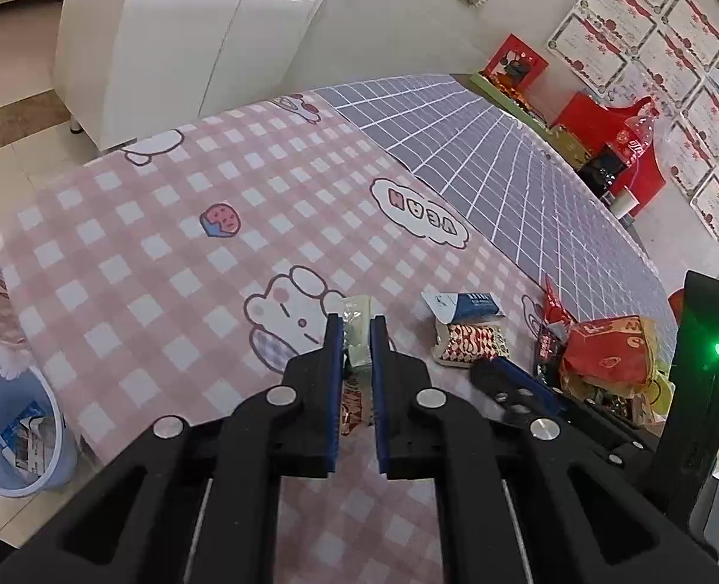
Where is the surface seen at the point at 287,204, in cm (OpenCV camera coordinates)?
(-4.5, -5.3, 22.1)

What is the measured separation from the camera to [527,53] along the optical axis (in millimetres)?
926

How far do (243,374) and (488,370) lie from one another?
0.438 ft

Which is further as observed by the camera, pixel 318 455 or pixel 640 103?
pixel 640 103

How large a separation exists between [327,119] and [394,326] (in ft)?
0.683

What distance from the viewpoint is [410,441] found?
0.074m

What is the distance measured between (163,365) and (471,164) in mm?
424

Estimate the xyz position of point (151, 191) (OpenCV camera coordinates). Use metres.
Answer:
(-0.111, -0.050, 0.168)

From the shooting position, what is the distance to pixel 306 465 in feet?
0.230

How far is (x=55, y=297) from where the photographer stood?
11.5cm

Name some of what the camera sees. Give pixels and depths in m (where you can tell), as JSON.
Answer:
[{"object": "white cabinet", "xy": [188, 34], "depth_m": 0.801}, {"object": "pale printed wrapper", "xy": [358, 339]}, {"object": "blue waste bin", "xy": [6, 431]}, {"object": "pink checked tablecloth", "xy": [164, 249], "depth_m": 0.158}]

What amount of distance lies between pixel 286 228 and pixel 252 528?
18.0cm

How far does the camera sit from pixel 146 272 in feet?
0.481

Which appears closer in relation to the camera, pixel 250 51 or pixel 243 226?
pixel 243 226

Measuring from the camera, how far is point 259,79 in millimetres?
1299

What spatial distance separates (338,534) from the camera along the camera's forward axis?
0.128 metres

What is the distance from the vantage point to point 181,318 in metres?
0.147
